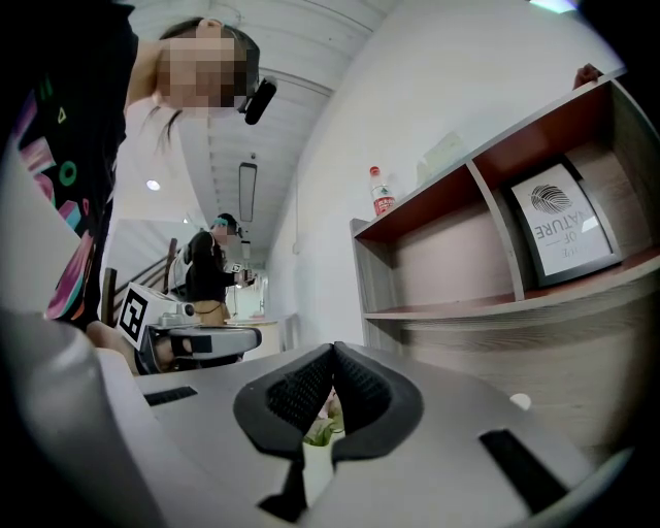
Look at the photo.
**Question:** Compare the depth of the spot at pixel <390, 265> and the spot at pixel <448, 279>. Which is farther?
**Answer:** spot at pixel <390, 265>

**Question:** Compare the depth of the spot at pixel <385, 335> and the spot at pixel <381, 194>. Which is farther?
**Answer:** spot at pixel <381, 194>

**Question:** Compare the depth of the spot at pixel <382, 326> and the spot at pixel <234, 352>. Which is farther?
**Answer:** spot at pixel <382, 326>

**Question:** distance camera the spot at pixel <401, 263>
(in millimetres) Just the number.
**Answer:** 472

